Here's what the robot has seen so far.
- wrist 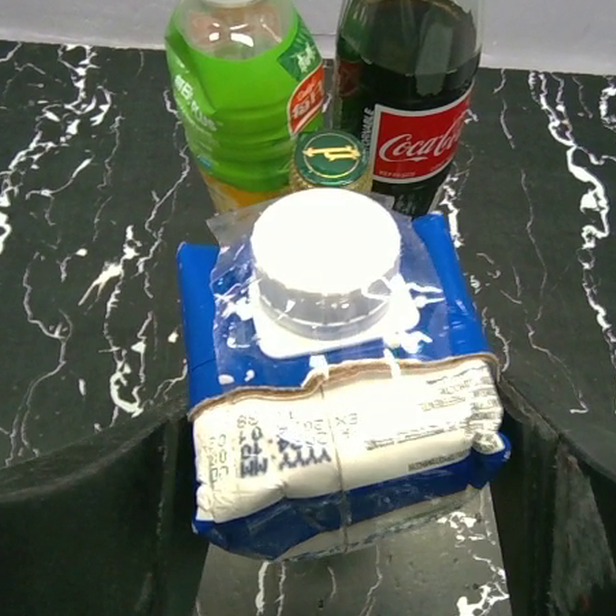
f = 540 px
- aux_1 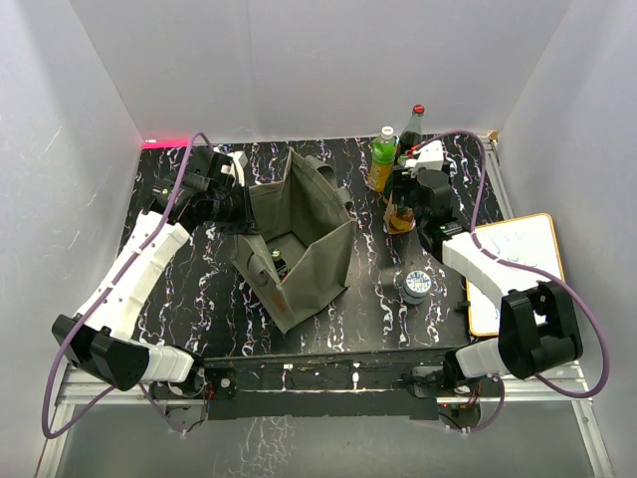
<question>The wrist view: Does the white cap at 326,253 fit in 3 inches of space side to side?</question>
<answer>Yes.</answer>
